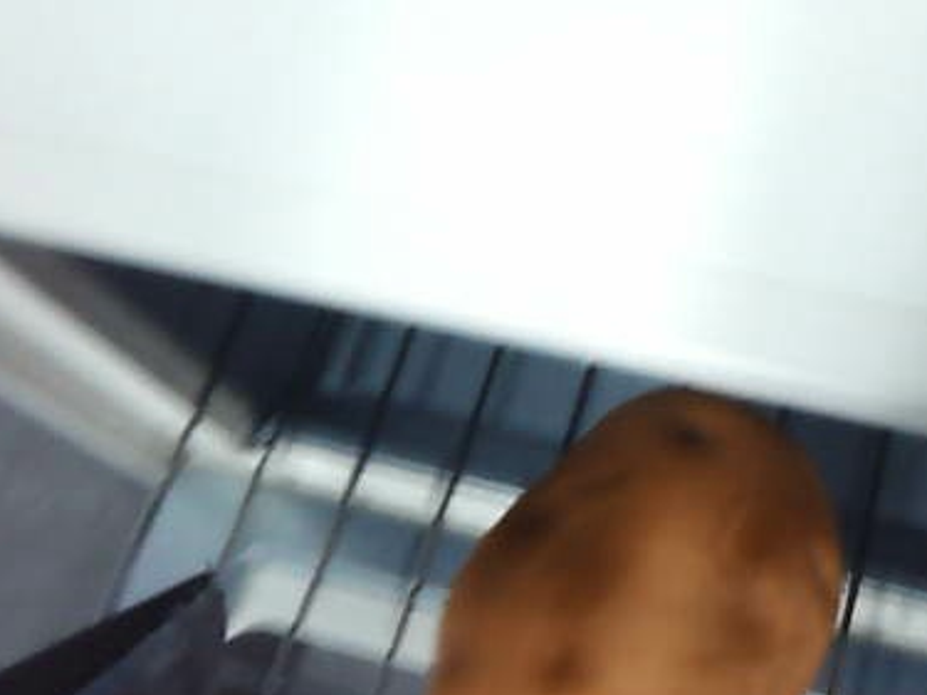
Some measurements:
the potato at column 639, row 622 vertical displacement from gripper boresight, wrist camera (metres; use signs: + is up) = -0.025
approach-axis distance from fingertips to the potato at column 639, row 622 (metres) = 0.034
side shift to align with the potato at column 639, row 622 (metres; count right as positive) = 0.002
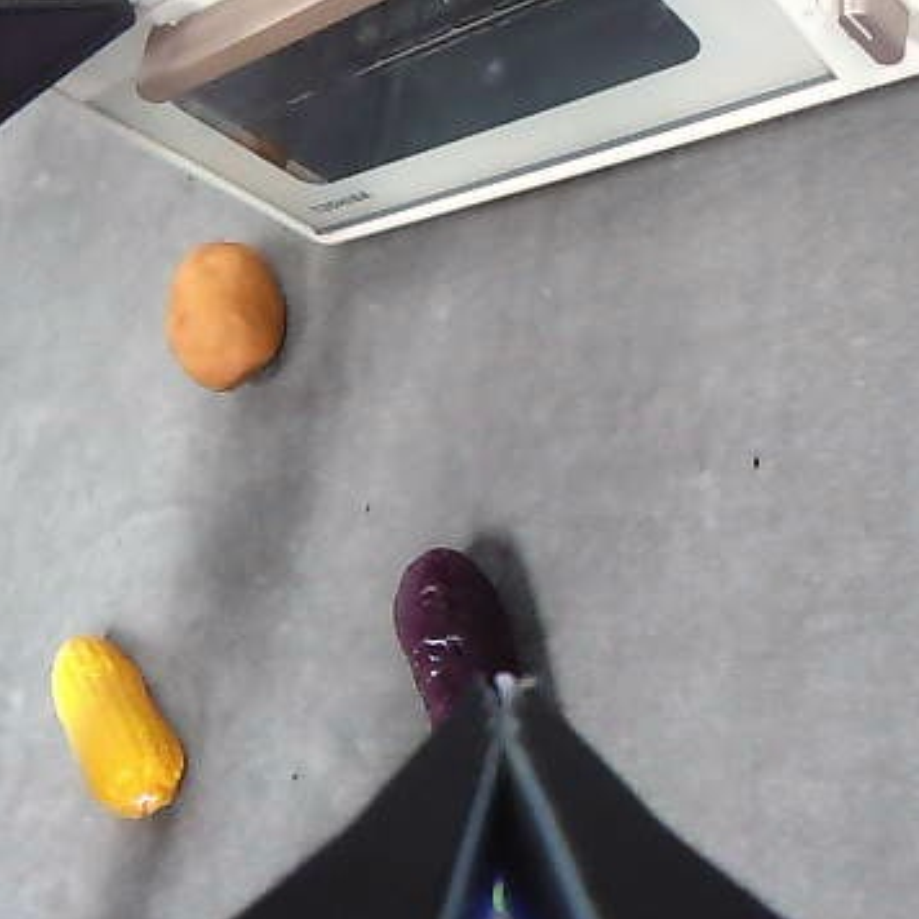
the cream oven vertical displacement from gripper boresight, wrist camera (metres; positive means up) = 0.065
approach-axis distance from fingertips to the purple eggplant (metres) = 0.317
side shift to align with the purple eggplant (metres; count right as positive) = -0.026
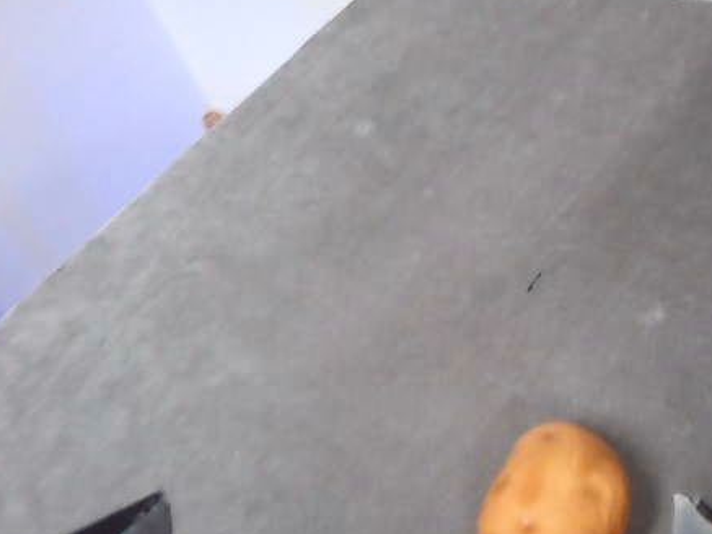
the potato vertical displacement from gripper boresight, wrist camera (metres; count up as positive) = -0.096
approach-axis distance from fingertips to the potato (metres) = 0.149
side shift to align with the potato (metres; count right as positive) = 0.050
